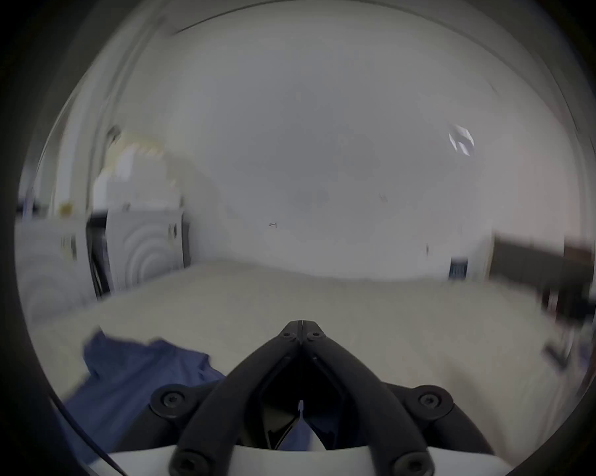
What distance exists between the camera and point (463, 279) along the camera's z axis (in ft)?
3.266

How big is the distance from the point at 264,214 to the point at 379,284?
2.720ft

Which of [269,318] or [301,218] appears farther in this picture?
[301,218]

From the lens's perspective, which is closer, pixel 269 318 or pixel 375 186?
pixel 269 318

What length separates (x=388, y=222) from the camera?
3.401 feet

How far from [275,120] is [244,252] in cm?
87.4

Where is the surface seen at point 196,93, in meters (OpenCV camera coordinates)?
(-0.834, -1.182, 1.091)

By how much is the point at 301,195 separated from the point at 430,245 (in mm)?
884

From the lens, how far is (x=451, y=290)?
988 mm

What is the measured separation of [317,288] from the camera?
860 mm

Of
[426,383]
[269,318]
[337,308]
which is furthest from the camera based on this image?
[337,308]

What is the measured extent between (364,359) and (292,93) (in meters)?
1.435

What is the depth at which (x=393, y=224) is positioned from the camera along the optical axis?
40.70 inches

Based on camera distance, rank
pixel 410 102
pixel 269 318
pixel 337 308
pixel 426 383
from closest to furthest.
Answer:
pixel 426 383, pixel 269 318, pixel 337 308, pixel 410 102

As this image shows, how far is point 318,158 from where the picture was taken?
3.440ft

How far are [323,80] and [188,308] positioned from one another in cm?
147.0

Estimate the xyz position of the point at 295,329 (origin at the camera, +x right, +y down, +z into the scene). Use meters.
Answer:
(-0.002, 0.052, 0.099)

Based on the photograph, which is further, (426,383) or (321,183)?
(321,183)

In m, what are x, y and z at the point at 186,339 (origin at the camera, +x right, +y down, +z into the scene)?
(-0.264, 0.237, 0.349)

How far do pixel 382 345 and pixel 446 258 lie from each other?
3.115ft

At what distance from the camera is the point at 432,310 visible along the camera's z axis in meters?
0.706

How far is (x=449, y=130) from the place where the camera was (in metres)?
0.902

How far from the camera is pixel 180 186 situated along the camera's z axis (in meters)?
1.047
